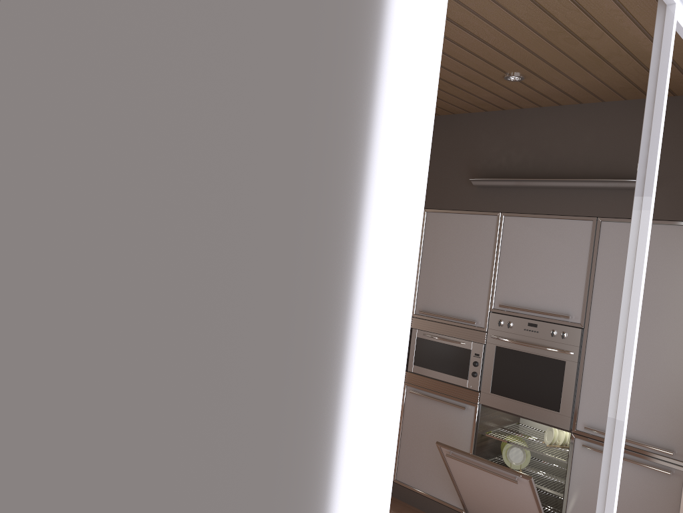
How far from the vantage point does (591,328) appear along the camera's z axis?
3326 mm

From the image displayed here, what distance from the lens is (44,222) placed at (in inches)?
18.0

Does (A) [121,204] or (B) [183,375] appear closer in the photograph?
(A) [121,204]

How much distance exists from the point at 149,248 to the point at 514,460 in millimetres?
3756

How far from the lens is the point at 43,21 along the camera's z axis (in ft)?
1.45

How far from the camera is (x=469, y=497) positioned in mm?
3626

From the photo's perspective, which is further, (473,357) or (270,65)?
(473,357)

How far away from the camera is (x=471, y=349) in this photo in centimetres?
383

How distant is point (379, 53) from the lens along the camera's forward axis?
2.34 ft

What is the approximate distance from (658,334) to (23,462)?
325 centimetres

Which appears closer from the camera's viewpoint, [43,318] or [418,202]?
[43,318]

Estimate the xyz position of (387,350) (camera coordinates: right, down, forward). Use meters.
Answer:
(0.06, 0.13, 0.83)

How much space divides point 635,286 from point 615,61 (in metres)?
1.51

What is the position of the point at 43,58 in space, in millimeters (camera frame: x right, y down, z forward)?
(-224, -149, 445)

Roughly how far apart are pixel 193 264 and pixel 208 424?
6.4 inches

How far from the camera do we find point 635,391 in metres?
3.15

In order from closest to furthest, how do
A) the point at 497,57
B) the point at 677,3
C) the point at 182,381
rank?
the point at 182,381
the point at 677,3
the point at 497,57

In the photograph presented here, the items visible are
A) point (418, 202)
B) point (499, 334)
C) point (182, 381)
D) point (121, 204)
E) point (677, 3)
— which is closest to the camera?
point (121, 204)

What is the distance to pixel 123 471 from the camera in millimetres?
524

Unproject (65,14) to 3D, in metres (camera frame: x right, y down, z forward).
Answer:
(-0.21, -0.19, 0.45)

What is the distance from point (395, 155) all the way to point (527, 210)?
3068 millimetres

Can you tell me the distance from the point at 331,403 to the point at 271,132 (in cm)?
33

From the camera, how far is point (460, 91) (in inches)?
136
